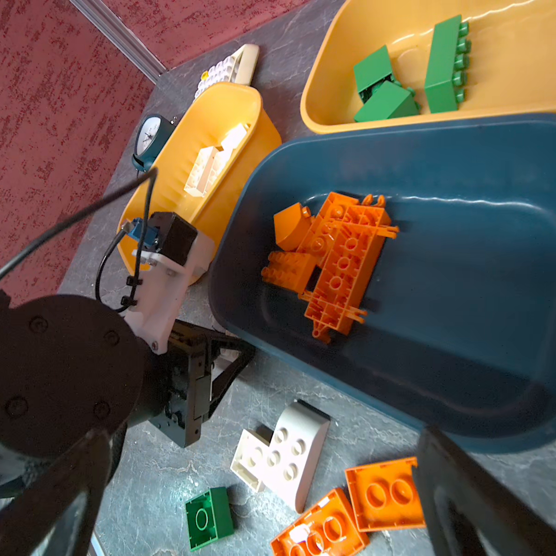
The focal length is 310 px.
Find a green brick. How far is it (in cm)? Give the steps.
Location: (449, 51)
Endpoints: (428, 62), (467, 66)
Apparent size = √((467 − 428)² + (66 − 62)²) = 39 px
Physical size ≈ 2.9 cm
Distance from the camera = focal length × physical size ÷ apparent size = 310 × 2.9 ÷ 39 = 23.1 cm
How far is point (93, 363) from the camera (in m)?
0.128
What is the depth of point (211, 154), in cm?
43.2
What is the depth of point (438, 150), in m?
0.207
